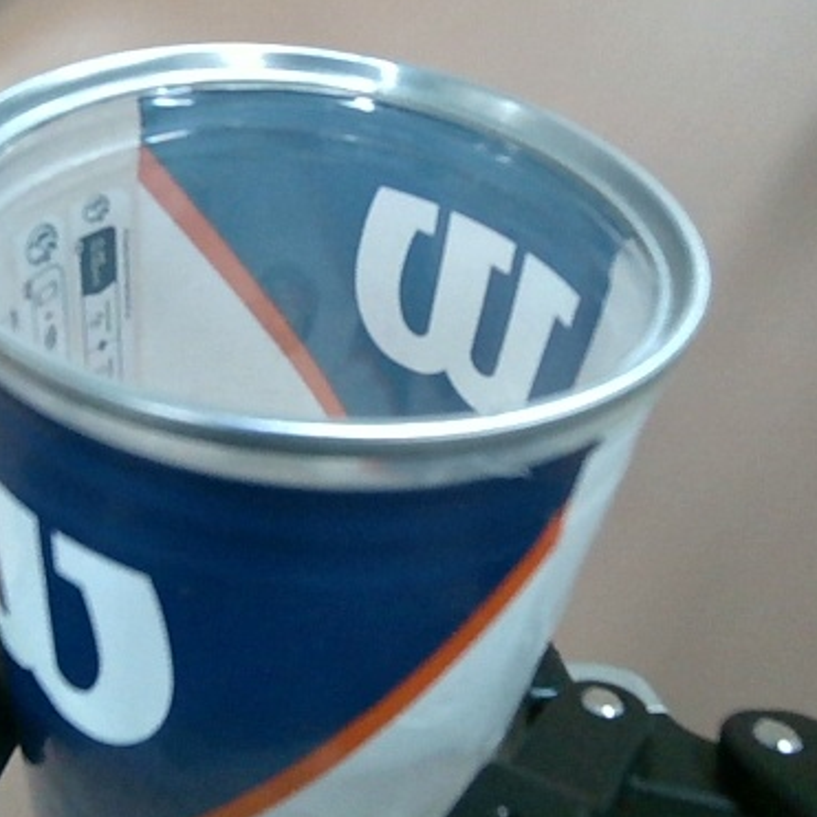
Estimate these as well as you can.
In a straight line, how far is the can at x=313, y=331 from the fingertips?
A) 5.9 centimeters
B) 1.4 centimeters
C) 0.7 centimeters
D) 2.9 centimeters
A) 5.9 centimeters
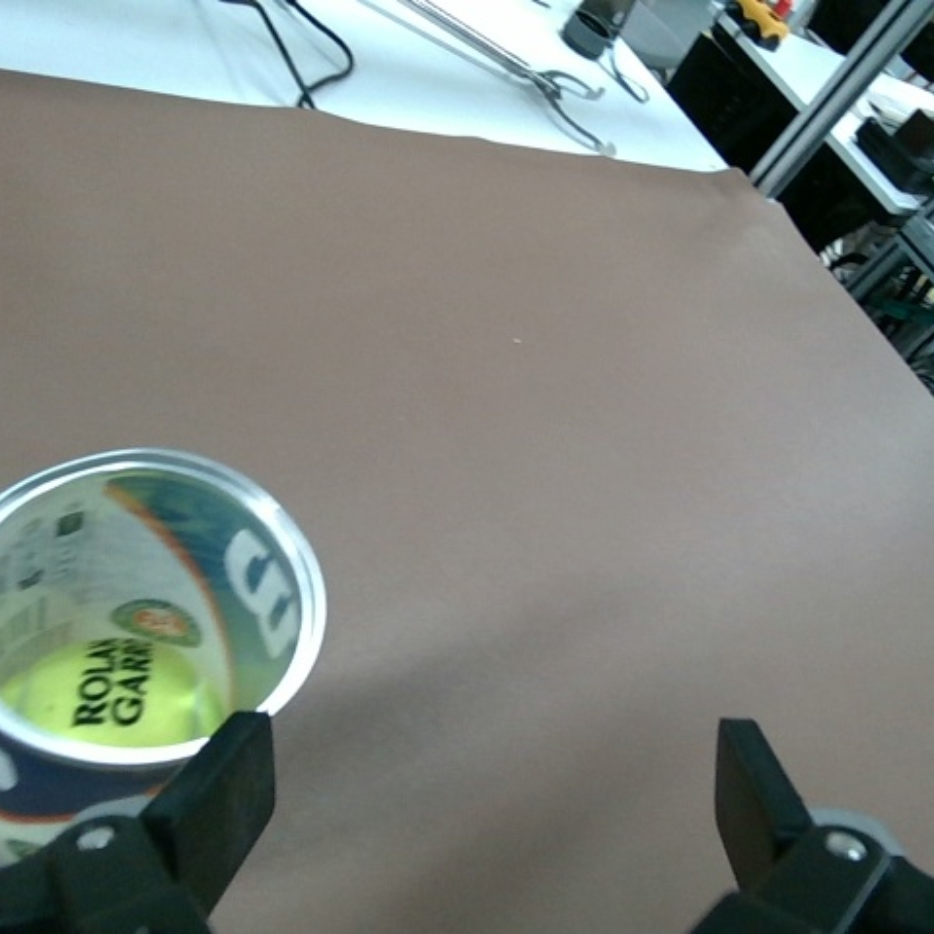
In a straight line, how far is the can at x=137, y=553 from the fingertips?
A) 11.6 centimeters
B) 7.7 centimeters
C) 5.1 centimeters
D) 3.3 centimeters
A) 11.6 centimeters
